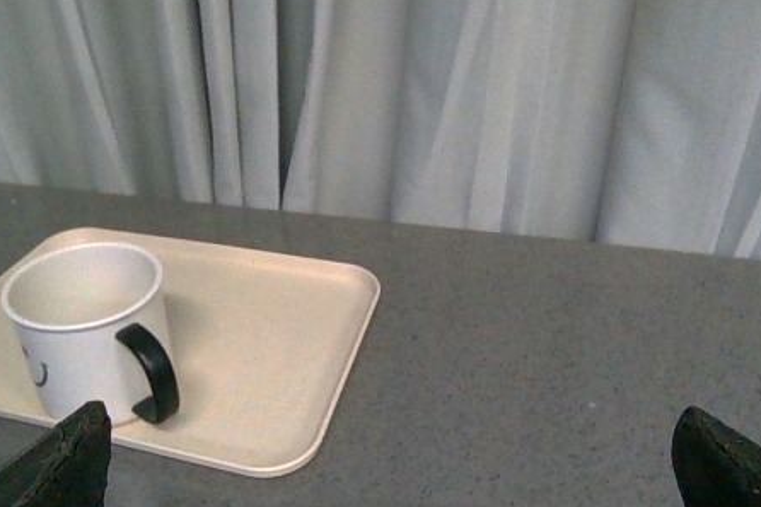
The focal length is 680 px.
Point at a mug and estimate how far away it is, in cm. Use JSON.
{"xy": [84, 306], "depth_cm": 45.8}
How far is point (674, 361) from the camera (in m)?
0.479
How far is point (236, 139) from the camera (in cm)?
65.0
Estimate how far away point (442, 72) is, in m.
0.551
